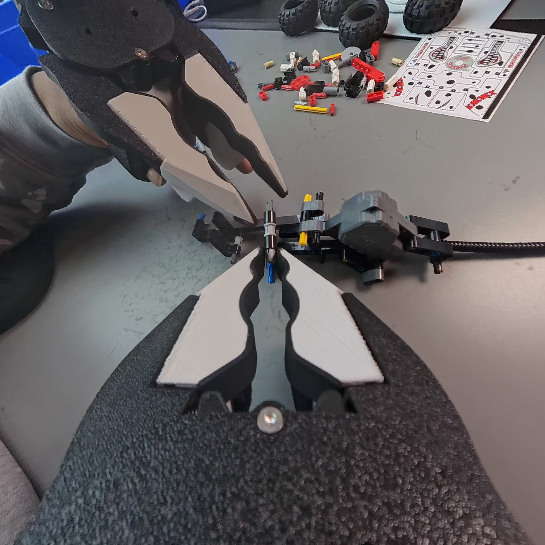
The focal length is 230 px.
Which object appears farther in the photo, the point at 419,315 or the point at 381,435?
the point at 419,315

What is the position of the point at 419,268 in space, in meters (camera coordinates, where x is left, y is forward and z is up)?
(-0.105, 0.163, 0.003)

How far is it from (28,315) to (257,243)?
237mm

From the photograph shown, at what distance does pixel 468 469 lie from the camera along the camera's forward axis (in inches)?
1.87

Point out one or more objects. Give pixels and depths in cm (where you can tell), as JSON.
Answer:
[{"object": "sticker sheet", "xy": [463, 73], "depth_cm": 23.1}, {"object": "yellow rod", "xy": [310, 108], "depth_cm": 25.4}, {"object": "big grey motor block", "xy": [368, 227], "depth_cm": 12.9}, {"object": "grey table", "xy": [413, 324], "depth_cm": 15.0}, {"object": "small blue pin", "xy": [270, 272]}, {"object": "black ribbed hose", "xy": [495, 246], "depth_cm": 14.9}]

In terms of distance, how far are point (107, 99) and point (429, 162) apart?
237 millimetres

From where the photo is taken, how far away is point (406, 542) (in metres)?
0.037

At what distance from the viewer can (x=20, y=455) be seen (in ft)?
0.555

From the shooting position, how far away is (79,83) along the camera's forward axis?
0.393 ft

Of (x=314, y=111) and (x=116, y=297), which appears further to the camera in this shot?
(x=314, y=111)

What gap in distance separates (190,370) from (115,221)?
0.255 m

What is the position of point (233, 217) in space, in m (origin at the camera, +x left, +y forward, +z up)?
(0.026, 0.153, 0.037)

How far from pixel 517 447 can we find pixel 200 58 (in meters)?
0.287

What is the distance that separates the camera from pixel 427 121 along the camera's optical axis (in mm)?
216

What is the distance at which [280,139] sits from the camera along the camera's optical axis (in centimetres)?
25.1

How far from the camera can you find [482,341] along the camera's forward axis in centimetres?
13.8

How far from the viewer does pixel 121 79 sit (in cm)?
13.2
